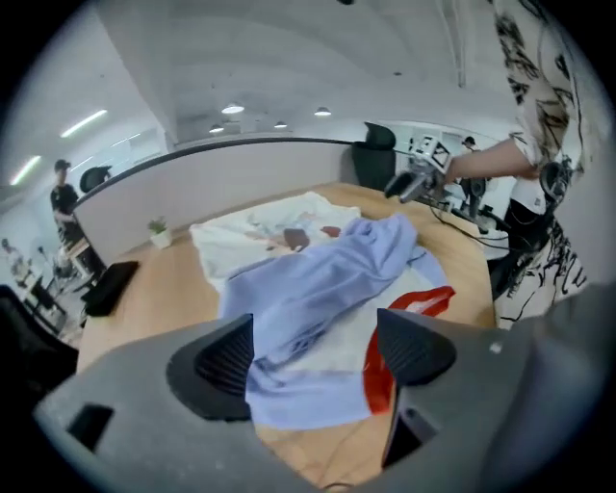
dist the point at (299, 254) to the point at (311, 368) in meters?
0.177 metres.
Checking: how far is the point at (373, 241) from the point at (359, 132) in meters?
6.112 metres.
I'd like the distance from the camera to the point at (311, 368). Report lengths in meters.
0.132 metres.
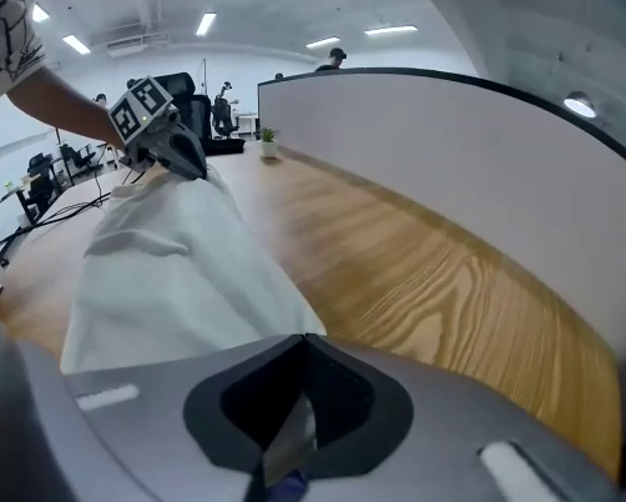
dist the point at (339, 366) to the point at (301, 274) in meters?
0.113 metres.
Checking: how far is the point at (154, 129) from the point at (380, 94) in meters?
0.425 metres.
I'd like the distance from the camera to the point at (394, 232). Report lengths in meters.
0.258 metres.
